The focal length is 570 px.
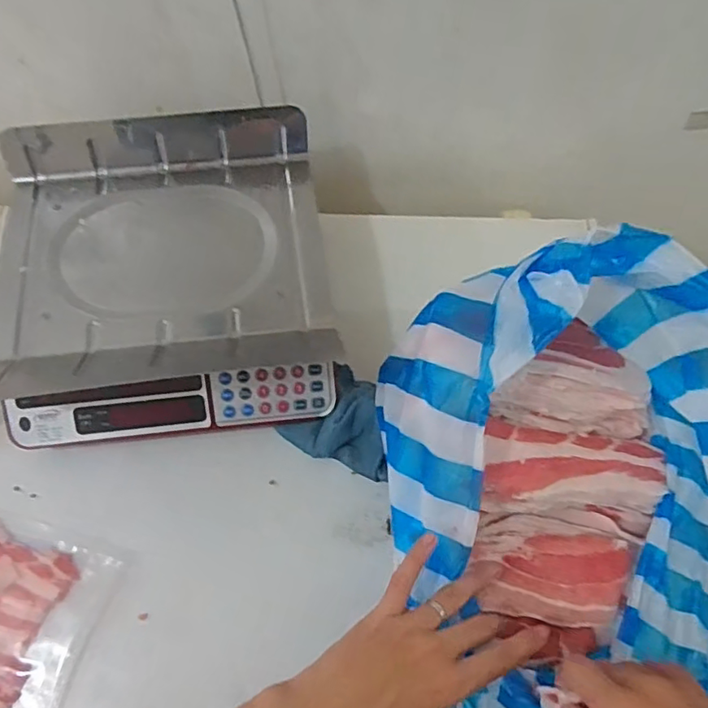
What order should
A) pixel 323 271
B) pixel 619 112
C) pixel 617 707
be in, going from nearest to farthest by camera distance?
1. pixel 617 707
2. pixel 323 271
3. pixel 619 112

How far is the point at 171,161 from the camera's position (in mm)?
688

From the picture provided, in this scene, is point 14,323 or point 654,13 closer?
point 14,323

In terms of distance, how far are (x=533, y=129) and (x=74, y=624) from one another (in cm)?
80.8

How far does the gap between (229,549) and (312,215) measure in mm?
378

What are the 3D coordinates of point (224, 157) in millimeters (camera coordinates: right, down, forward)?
(-155, -226, 698)

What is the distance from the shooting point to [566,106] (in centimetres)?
79.3

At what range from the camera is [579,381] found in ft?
1.573

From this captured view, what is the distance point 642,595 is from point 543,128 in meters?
0.607

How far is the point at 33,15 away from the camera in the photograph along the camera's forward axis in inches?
26.92

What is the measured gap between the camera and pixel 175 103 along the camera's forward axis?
75.1 cm

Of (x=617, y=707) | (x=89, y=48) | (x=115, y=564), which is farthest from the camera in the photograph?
(x=89, y=48)

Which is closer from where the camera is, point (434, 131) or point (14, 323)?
point (14, 323)

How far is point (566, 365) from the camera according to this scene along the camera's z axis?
18.82 inches

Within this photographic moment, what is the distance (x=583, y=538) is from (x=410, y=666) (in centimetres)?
19.4

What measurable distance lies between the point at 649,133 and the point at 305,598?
2.356 feet

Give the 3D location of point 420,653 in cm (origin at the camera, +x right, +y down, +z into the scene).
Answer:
(4.4, 20.0, 35.9)

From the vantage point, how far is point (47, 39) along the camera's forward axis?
2.317 feet

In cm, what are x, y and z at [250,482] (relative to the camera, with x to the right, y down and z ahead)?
(-11.3, 14.2, 60.0)

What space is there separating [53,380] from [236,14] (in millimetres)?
427

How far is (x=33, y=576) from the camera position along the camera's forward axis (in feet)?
1.725

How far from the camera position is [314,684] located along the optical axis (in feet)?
1.122

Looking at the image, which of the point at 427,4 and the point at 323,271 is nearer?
the point at 323,271
